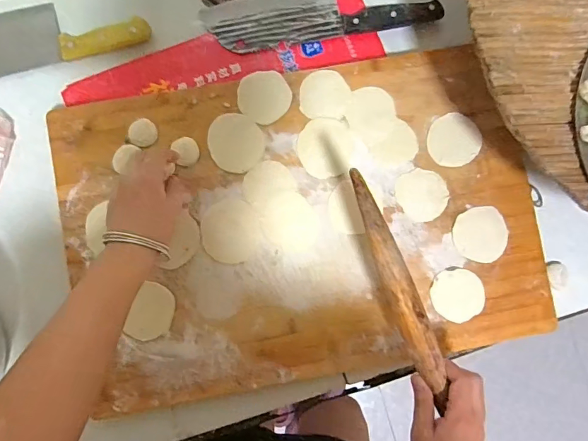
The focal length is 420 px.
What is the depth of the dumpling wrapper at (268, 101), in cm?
50.9
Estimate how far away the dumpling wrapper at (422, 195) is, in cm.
50.8
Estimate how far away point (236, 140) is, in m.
0.503
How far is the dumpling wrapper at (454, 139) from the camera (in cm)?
51.8
